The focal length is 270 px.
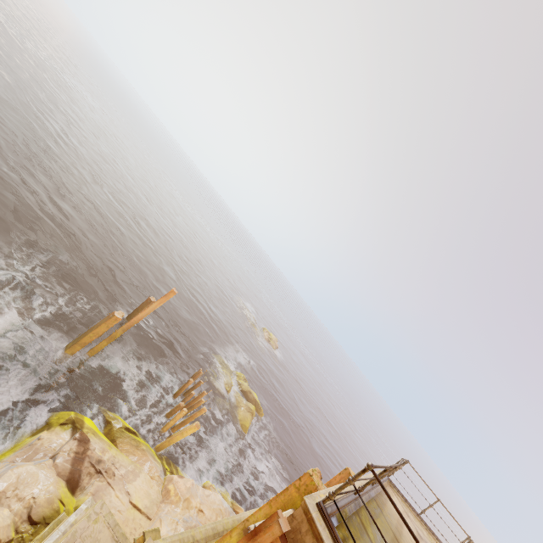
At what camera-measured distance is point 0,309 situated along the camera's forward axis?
1134 cm

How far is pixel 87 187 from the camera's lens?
29.0 metres

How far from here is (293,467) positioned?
82.5 ft

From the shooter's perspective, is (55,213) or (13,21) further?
(13,21)

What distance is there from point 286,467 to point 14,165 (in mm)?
32713

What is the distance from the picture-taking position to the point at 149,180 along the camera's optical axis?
200ft

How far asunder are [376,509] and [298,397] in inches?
1551

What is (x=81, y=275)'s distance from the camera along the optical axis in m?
18.1

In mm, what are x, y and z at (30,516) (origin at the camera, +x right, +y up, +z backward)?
(-5828, -5909, -6555)

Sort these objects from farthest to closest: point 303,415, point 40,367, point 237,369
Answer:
point 303,415 > point 237,369 > point 40,367

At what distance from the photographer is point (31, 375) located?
11109mm

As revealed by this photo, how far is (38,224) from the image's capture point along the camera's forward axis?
18.0m

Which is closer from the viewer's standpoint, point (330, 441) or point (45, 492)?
point (45, 492)

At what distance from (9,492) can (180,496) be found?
211 inches

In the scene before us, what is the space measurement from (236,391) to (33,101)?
41.1m

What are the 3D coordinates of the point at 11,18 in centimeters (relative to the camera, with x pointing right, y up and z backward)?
(-5142, 5008, -5369)

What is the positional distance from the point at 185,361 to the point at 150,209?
3158 centimetres

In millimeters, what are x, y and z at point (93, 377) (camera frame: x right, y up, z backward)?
(-8879, -5277, -13562)

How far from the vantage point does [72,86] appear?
5941 centimetres

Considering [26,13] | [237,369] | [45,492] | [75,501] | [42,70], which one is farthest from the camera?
[26,13]

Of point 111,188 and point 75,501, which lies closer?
point 75,501

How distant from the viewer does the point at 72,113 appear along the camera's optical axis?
44.1 meters

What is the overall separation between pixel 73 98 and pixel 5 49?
14918mm
